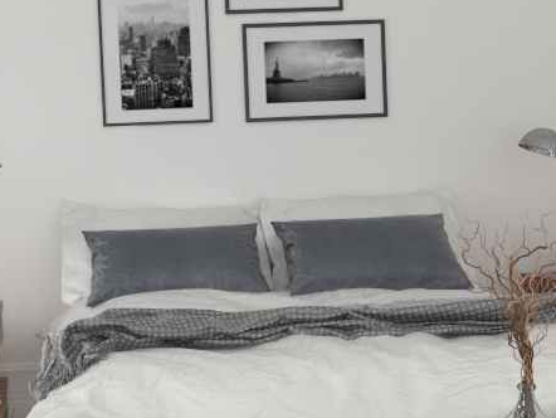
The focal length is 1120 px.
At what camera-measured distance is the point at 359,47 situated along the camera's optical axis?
5.69m

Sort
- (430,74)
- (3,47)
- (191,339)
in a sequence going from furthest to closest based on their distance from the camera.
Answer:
(430,74)
(3,47)
(191,339)

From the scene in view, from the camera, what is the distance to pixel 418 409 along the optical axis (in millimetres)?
3319

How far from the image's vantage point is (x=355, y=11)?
18.7ft

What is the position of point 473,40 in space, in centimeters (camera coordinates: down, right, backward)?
(-85, 98, -581)

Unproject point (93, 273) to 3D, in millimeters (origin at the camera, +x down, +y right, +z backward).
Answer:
(289, -822, -4924)

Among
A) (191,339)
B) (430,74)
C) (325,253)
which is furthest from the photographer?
(430,74)

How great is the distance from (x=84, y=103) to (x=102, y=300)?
1144 millimetres

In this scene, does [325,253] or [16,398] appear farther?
[16,398]

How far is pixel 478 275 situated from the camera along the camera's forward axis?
5833mm

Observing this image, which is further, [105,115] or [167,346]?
[105,115]

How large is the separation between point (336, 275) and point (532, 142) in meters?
1.14

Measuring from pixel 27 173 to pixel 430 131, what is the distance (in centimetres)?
204

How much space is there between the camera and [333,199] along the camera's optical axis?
5.43 metres

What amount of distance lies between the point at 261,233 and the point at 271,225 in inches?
2.4

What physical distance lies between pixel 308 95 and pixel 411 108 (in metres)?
0.53

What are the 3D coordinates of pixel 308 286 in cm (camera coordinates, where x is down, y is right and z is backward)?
(34, 13, -495)

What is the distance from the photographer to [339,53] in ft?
18.6

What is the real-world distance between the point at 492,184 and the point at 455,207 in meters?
0.22

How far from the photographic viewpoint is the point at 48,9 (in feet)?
17.7

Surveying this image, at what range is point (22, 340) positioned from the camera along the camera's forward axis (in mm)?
5403

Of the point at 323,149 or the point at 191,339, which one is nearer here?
the point at 191,339

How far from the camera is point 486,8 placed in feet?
19.1
